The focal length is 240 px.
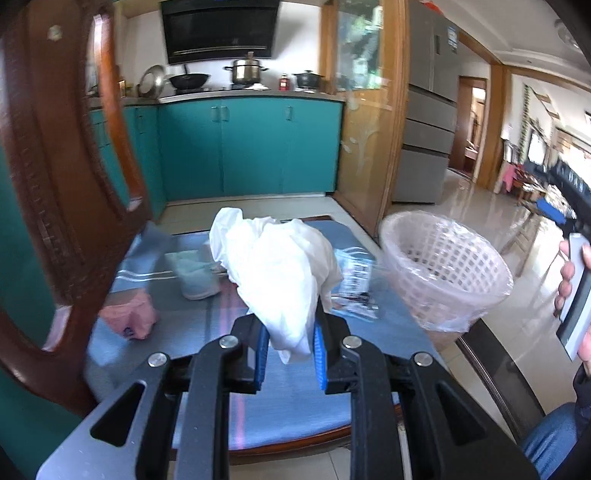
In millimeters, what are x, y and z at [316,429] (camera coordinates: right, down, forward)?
(20, 173, 162)

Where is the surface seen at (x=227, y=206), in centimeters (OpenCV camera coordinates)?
(-46.8, -23.4, 156.6)

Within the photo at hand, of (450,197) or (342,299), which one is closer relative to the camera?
(342,299)

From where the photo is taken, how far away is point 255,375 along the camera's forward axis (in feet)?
0.209

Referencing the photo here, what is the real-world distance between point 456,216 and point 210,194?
2.084 meters

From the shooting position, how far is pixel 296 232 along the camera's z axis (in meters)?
0.115

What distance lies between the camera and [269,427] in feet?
0.529

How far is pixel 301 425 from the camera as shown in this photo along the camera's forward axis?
0.164 metres

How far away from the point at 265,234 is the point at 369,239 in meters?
1.304

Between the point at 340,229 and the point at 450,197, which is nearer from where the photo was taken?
the point at 340,229

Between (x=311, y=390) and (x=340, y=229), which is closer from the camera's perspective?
(x=311, y=390)

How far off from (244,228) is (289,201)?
1.604 meters

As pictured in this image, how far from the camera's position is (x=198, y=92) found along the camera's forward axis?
1311mm

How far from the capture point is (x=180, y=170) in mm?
1425

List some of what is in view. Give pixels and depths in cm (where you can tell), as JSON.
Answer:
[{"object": "grey fridge", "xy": [428, 119], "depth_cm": 145.9}, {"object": "clear printed wrapper", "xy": [354, 288]}, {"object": "crumpled white plastic bag", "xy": [277, 271], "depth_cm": 10.0}, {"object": "clear liner", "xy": [447, 268]}, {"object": "pink bag", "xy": [128, 315], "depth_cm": 20.7}]

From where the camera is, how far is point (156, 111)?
113.2 cm

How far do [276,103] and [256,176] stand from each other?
539mm

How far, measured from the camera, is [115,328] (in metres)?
0.200
